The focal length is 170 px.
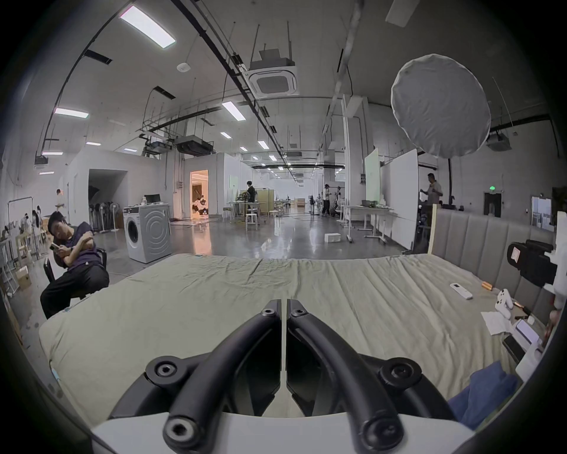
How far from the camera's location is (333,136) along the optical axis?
6.491 m

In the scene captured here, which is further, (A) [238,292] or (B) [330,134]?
(B) [330,134]

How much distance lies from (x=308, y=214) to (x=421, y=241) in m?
4.836

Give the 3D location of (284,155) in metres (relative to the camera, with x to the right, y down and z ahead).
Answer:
(0.039, -3.474, 7.626)

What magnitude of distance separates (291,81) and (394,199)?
10.577 ft

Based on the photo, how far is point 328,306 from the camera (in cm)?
55.4

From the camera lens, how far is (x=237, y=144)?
757.4 centimetres

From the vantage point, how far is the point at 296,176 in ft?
23.957

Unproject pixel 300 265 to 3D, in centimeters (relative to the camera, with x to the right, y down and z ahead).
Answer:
(9.7, 21.7, 95.7)

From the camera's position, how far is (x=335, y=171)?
23.358ft

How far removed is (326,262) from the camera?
3.271 ft

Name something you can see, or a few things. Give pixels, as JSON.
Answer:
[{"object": "person", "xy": [73, 255]}]

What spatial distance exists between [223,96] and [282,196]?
481.4 centimetres

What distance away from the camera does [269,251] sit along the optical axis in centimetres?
287.5

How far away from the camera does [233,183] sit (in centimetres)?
745.0

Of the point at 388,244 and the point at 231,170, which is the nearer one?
the point at 388,244

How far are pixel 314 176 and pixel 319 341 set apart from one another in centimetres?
763.9

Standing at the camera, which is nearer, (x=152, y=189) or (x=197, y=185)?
(x=152, y=189)
